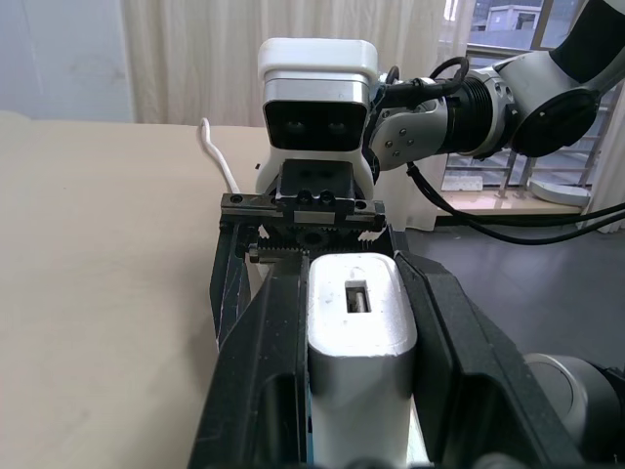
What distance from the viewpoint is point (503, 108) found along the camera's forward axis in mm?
268

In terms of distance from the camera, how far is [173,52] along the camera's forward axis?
1.216 m

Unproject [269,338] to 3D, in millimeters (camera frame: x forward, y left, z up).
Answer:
(66, 8, -18)

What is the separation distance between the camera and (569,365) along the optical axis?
0.964 feet

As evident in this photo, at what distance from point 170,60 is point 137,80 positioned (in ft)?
0.526

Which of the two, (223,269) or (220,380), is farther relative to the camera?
(223,269)

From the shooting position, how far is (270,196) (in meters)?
0.173

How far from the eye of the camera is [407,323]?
77 millimetres

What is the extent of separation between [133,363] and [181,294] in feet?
0.176

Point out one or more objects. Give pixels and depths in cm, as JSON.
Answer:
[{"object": "white charger", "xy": [360, 332], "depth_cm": 7.5}]

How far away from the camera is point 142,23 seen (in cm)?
119.8

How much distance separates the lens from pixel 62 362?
6.81 inches

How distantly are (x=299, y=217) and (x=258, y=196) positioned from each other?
21mm

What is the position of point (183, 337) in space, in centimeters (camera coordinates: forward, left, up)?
(19.1, 6.5, -5.1)

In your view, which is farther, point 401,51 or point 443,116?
point 401,51

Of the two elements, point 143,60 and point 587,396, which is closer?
point 587,396

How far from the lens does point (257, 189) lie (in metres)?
0.193

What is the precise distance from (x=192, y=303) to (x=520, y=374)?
0.185 metres
